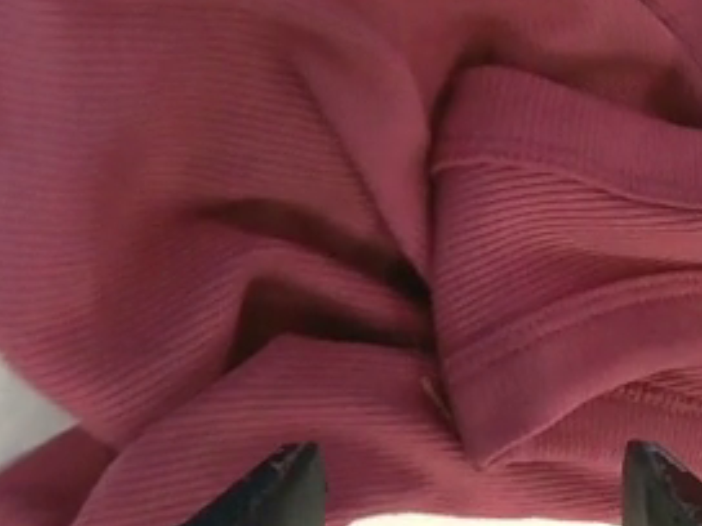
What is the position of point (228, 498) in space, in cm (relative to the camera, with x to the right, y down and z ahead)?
(-1.4, 2.8, 12.0)

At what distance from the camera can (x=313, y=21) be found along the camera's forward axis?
156mm

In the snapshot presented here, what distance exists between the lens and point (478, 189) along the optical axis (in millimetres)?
173

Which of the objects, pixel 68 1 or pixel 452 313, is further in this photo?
pixel 452 313

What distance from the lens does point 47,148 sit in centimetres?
15.3

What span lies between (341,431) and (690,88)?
0.318 feet

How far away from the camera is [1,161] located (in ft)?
0.515

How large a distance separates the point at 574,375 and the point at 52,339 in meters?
0.086

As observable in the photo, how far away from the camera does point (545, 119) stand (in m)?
0.172

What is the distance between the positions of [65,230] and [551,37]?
86 mm

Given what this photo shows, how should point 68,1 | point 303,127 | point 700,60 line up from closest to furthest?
1. point 68,1
2. point 303,127
3. point 700,60

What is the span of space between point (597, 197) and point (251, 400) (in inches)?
2.69

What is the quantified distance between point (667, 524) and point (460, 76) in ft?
0.307

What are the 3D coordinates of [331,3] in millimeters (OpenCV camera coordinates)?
(-3, -39, 158)

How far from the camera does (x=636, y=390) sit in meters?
0.199

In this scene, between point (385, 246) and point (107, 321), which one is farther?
point (385, 246)

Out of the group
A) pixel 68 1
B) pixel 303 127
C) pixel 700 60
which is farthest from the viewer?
pixel 700 60

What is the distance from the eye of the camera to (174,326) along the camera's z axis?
167 mm

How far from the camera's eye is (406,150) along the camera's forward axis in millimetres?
174

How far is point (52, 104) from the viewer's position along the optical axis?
0.152 metres

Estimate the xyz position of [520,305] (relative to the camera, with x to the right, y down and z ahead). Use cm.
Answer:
(3.0, 0.7, 17.5)

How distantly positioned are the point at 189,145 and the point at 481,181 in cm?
4.8

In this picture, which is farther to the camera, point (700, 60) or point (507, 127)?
point (700, 60)
